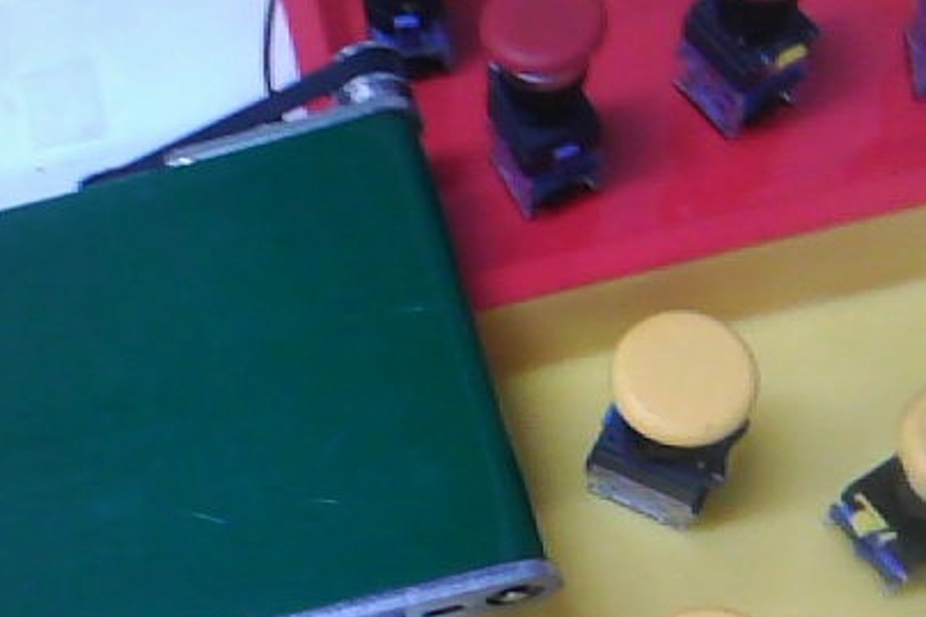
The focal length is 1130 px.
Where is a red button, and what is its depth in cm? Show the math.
Location: (544, 26)
Opposite edges: (480, 27), (603, 27)
Apparent size = 603 - 480 = 123 px
Physical size ~ 3.7 cm
Depth = focal length * physical size / apparent size = 1130 * 3.7 / 123 = 34.0 cm
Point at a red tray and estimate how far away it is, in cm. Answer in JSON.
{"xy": [858, 152], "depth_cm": 40.2}
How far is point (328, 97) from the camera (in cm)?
36.7
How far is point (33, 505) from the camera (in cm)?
31.7
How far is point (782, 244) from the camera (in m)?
0.362
